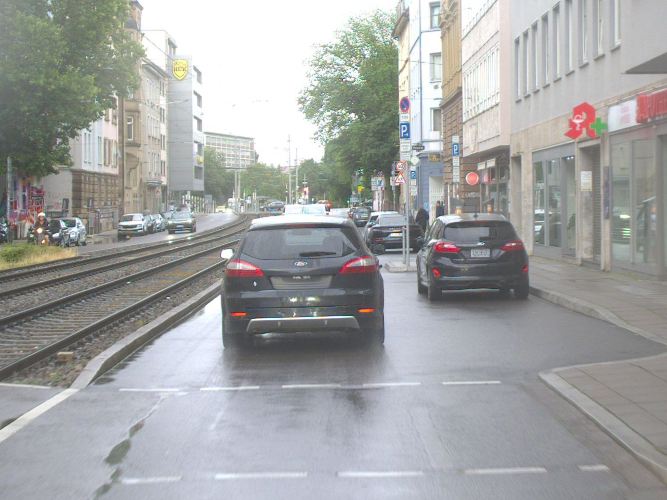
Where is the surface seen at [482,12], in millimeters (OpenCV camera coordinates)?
(5839, -9224, 63295)

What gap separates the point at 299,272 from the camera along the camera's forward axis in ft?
54.8

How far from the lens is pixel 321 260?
16.7m

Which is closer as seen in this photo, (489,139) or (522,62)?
(522,62)

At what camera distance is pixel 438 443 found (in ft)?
33.9

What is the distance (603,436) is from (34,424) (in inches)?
155

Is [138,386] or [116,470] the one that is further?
[138,386]

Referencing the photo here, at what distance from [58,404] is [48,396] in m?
0.63

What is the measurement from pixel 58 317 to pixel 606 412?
14.9 meters

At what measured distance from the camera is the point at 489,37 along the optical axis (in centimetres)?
5933

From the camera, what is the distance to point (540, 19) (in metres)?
47.6

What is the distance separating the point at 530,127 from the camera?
50.0m

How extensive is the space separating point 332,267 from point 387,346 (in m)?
1.10

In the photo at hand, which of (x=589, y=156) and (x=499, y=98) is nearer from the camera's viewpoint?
(x=589, y=156)

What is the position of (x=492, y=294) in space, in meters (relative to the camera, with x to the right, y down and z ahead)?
(2.72, 0.75, 27.71)

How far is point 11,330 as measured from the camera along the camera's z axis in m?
21.9

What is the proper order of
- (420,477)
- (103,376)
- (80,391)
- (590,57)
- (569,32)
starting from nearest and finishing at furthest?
(420,477) < (80,391) < (103,376) < (590,57) < (569,32)

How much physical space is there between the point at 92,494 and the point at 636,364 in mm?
7060

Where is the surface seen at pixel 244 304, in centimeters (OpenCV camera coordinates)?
(-93, 57, 1687)

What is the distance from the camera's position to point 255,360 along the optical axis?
657 inches

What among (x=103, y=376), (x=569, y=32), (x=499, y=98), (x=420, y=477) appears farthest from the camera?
(x=499, y=98)

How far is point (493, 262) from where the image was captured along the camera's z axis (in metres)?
26.8

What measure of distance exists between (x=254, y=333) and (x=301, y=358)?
0.68 m
